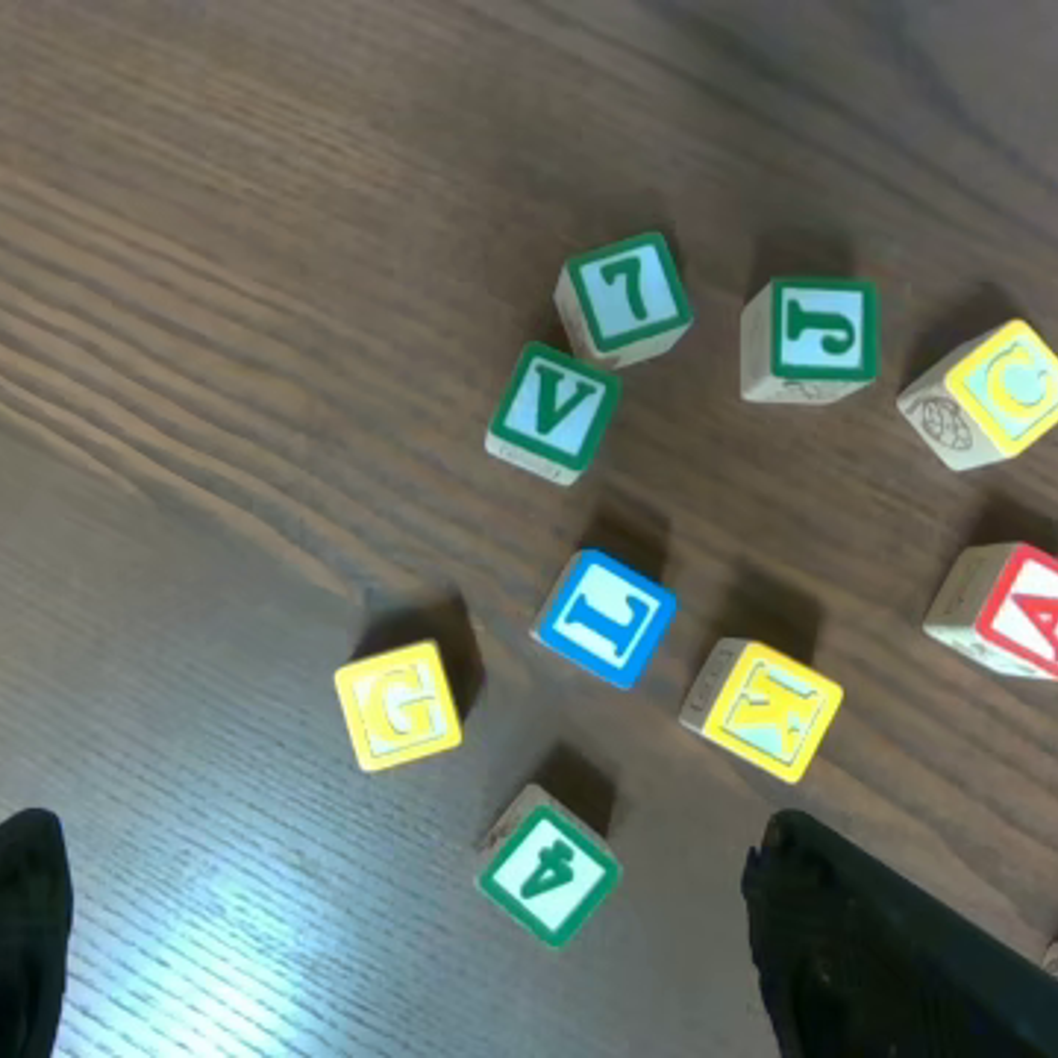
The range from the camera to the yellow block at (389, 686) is 0.270 m.
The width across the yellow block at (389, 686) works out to 0.030 m.
